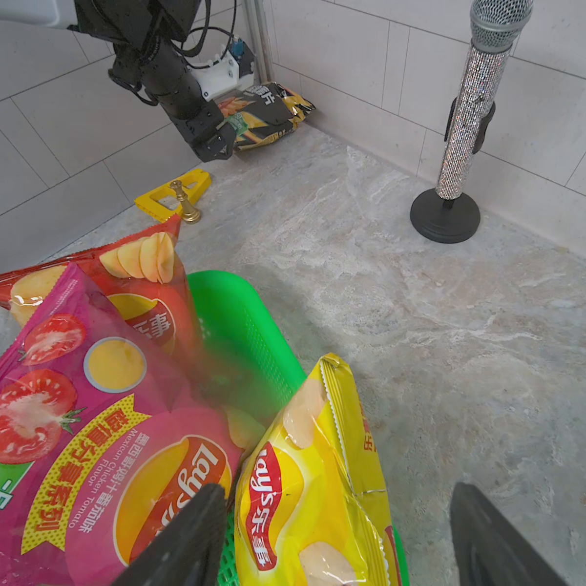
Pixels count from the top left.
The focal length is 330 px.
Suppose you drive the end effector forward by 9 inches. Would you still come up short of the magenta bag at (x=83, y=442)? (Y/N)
N
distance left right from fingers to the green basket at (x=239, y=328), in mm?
120 millimeters left
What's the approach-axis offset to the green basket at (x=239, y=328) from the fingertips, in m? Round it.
0.28 meters
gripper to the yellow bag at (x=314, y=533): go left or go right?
left
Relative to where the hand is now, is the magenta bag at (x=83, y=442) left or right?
left
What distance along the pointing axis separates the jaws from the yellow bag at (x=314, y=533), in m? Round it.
0.06 meters
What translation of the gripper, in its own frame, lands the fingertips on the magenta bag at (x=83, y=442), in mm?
177 millimeters left, 89 millimeters down and 101 millimeters forward
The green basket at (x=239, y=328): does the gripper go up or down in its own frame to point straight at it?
down
